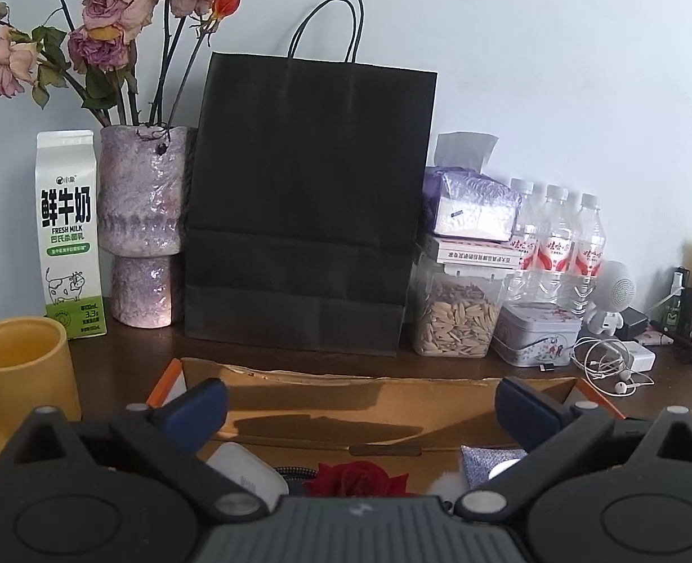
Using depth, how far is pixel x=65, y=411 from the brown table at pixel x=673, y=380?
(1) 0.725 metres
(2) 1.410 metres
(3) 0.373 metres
1
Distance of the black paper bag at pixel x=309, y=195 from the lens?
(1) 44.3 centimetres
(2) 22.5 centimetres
1
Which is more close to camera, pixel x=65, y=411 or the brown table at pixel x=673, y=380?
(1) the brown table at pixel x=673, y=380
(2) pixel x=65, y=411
2
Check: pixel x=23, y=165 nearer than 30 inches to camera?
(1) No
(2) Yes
2
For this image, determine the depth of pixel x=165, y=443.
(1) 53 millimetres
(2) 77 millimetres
2
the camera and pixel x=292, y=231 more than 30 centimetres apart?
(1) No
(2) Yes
2
